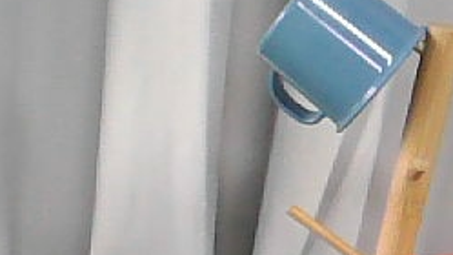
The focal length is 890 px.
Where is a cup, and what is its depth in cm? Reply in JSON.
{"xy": [337, 42], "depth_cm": 47.1}
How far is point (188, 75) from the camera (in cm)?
65.8
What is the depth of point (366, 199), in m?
0.670
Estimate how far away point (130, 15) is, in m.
0.656
